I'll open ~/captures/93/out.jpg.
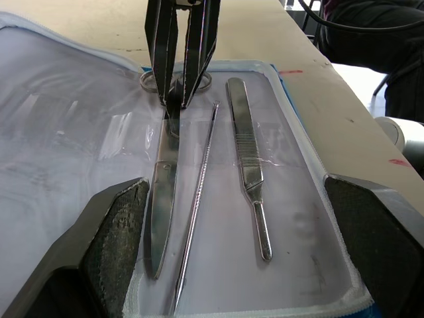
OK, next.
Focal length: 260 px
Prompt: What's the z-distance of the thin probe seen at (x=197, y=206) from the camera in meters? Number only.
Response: 0.098

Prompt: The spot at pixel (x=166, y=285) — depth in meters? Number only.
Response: 0.078

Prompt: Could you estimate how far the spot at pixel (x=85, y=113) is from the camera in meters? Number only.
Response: 0.130

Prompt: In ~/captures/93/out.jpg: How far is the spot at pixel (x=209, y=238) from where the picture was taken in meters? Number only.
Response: 0.090

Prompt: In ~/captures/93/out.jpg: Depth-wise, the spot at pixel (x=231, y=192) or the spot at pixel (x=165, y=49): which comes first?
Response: spot at pixel (x=231, y=192)

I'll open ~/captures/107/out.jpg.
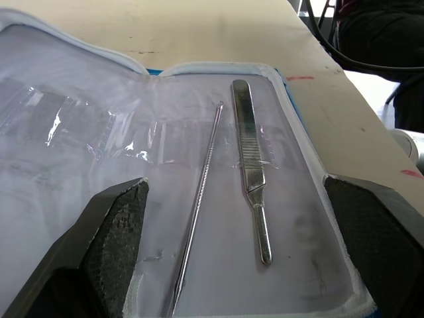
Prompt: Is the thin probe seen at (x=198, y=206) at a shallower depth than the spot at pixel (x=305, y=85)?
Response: Yes.

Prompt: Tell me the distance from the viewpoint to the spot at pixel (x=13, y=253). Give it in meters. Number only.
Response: 0.077

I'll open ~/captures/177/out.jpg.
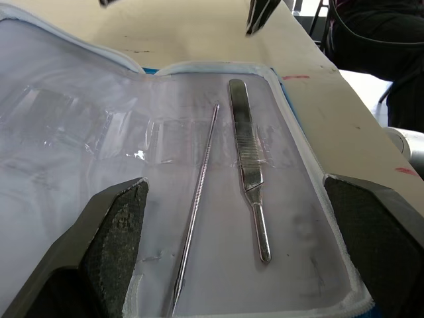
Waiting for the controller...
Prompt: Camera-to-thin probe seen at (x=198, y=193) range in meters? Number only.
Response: 0.102

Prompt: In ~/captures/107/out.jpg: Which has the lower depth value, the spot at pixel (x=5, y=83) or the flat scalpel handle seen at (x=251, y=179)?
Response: flat scalpel handle seen at (x=251, y=179)

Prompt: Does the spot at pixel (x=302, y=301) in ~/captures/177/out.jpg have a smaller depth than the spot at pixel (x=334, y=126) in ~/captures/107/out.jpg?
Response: Yes.

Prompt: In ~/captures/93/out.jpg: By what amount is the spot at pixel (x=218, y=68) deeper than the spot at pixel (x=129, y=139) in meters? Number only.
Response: 0.052

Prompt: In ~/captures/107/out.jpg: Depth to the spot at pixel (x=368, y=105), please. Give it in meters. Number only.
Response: 0.165

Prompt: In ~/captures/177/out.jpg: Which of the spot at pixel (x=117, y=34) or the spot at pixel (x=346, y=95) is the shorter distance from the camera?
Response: spot at pixel (x=346, y=95)

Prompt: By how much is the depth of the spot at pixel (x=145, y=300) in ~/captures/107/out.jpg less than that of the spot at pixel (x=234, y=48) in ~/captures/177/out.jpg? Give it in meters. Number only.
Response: 0.147

